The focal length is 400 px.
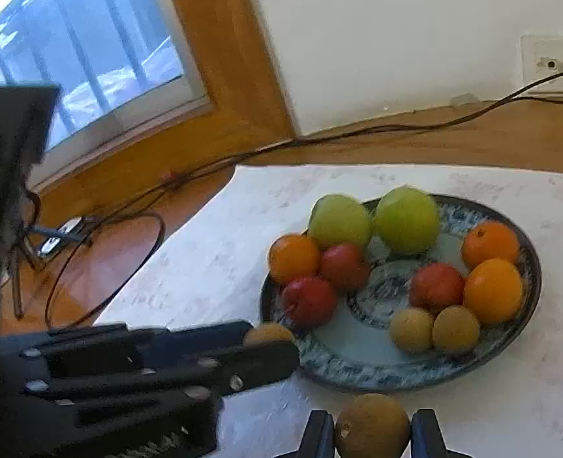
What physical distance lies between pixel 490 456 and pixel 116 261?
45.1 cm

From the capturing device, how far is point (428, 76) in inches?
19.81

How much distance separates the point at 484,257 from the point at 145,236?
1.332 ft

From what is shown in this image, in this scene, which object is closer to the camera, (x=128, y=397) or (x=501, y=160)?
(x=128, y=397)

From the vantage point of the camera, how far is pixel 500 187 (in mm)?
310

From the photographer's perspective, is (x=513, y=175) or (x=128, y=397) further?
(x=513, y=175)

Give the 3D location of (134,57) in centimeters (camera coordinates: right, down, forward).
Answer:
(-33.2, -38.0, 78.2)

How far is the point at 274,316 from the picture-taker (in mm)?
248

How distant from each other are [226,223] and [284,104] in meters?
0.223

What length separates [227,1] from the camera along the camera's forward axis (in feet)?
1.531

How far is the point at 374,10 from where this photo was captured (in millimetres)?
467

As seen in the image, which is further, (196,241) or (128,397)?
(196,241)

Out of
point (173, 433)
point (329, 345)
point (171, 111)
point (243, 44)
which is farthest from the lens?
point (171, 111)

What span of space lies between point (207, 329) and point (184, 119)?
0.457 meters

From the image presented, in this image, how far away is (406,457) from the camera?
15.7cm

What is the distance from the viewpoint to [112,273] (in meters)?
0.452

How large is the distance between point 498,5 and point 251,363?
538mm

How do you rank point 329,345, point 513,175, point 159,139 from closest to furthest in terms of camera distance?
point 329,345 → point 513,175 → point 159,139

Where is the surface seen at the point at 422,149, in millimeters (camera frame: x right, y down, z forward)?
(151, -94, 426)

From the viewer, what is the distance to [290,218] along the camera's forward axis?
37.0 centimetres

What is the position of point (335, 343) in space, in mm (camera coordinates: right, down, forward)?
(31, 66, 224)

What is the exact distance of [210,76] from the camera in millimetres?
529

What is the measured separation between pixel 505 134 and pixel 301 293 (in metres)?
0.329
